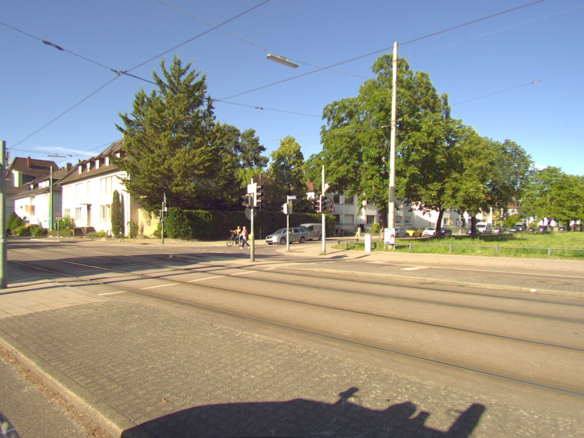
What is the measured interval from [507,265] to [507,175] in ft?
90.1

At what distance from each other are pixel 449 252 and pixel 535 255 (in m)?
3.51

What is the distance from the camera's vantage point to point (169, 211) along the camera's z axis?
105 feet

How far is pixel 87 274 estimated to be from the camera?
10768 mm

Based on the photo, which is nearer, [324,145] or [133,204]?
[324,145]

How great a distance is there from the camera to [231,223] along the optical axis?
36.1m

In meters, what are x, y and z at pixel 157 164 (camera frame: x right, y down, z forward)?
(-11.61, -4.58, 30.75)

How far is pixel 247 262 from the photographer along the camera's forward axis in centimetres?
1409

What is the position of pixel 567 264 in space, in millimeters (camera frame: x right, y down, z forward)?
(10453, 1672, 14629)

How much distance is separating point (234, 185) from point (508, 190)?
96.6 feet

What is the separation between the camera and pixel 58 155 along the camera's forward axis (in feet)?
109

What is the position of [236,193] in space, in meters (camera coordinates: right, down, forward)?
(-5.79, -2.61, 37.55)

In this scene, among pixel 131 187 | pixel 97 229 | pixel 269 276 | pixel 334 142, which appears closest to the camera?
pixel 269 276

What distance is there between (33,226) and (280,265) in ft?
189

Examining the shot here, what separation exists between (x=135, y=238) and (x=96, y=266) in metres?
21.6

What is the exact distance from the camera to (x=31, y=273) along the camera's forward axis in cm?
1095

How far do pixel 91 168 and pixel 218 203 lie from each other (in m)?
21.0

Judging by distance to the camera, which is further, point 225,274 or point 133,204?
point 133,204

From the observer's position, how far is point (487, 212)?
141 ft

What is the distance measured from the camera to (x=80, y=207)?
4569 centimetres

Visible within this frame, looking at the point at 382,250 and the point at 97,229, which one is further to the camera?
the point at 97,229

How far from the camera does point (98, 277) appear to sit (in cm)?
1023

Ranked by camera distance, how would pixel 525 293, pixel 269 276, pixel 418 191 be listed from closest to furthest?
pixel 525 293 < pixel 269 276 < pixel 418 191
